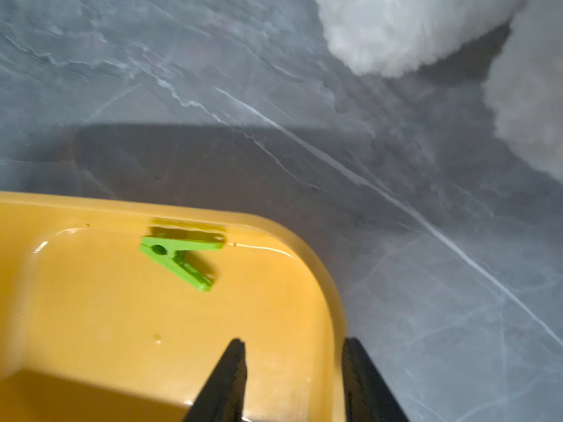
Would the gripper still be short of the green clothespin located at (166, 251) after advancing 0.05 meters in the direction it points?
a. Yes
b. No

a.

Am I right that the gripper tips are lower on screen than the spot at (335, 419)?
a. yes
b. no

b.

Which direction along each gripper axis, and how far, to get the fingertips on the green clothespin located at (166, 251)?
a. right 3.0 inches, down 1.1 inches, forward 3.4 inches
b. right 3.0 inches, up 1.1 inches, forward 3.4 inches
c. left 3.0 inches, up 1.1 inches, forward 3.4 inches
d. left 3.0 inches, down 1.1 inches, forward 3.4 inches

d.

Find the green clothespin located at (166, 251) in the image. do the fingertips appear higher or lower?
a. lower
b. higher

a.

